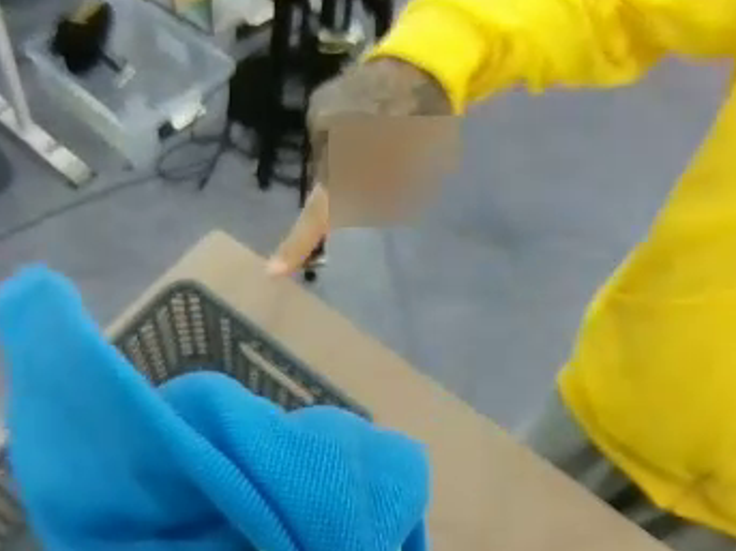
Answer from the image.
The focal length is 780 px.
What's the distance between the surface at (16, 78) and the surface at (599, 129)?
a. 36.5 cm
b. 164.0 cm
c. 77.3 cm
b

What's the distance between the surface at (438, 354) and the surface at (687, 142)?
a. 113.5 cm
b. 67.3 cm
a

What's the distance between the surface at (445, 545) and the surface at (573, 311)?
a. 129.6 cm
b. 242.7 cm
a

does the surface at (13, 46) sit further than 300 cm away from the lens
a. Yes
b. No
b

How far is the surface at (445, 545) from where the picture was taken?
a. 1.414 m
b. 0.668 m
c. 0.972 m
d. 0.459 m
b

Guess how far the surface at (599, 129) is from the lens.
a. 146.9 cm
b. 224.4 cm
b

